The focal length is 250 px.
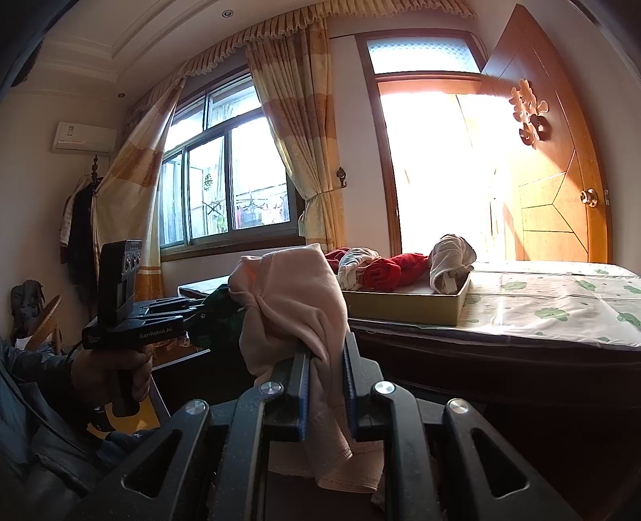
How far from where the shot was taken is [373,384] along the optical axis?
0.260 feet

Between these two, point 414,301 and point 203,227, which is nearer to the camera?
point 414,301

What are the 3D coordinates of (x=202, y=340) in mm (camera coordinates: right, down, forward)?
(-125, 66, 232)

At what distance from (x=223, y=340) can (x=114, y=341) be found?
123 mm

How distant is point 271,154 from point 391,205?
2.895 ft

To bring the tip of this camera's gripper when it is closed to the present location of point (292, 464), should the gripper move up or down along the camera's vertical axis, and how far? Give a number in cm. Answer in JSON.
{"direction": "down", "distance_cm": 6.0}

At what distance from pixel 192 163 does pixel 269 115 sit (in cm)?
97.8

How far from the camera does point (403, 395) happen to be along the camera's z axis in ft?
0.235

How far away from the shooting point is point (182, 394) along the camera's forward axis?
29.5 centimetres

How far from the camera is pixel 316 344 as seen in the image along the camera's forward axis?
102 mm

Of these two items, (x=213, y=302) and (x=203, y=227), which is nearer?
(x=213, y=302)

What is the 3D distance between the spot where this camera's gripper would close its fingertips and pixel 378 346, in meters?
0.098

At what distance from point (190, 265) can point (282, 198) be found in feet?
2.978

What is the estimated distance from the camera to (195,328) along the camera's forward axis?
0.227 meters

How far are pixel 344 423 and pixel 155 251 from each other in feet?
7.067

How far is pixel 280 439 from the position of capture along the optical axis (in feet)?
0.209

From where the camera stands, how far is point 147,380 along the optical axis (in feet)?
0.691

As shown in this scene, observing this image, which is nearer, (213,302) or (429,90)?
(213,302)

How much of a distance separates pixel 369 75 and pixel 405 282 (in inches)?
59.84

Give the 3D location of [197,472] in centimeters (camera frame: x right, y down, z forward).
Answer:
(-3.3, 5.2, 4.4)

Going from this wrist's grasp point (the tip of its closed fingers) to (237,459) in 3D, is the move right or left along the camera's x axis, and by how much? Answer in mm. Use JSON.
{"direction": "left", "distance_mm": 22}

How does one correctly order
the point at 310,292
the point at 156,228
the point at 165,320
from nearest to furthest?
the point at 310,292 → the point at 165,320 → the point at 156,228

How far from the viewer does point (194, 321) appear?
0.740ft

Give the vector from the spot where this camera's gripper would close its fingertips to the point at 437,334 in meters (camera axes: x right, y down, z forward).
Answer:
(0.093, 0.010, 0.053)

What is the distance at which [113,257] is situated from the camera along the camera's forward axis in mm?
177

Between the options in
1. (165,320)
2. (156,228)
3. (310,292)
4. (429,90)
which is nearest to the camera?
(310,292)

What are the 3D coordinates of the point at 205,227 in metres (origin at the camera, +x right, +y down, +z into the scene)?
(-0.951, -0.405, 1.831)
